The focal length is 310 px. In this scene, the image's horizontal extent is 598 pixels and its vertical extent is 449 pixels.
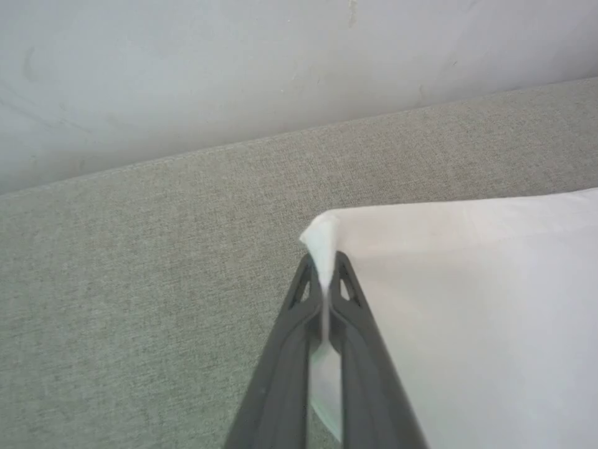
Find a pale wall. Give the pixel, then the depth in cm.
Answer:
(188,75), 25.6 cm

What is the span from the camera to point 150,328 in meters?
0.147

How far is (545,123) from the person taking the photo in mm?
206

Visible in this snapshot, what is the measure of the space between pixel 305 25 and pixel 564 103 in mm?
212

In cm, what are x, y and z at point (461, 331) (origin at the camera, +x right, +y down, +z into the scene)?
(7.4, 4.9, 13.5)

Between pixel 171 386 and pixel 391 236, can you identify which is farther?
pixel 391 236

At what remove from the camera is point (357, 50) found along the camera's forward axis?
0.250 metres

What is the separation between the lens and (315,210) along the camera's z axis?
0.569 feet

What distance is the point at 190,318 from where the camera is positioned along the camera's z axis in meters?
0.148

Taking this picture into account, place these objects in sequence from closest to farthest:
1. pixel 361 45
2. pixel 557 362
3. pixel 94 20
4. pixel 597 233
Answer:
1. pixel 557 362
2. pixel 597 233
3. pixel 94 20
4. pixel 361 45

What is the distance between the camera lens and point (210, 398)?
0.434 ft

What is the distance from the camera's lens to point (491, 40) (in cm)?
25.3

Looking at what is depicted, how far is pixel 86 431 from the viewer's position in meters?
0.130

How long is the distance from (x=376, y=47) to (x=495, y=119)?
0.374ft

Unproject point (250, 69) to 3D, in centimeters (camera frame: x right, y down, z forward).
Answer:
(-4.0, -12.8, 25.7)

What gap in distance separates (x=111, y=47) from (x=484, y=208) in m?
0.271

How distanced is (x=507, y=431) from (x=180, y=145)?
0.339m

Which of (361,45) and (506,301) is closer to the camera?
(506,301)
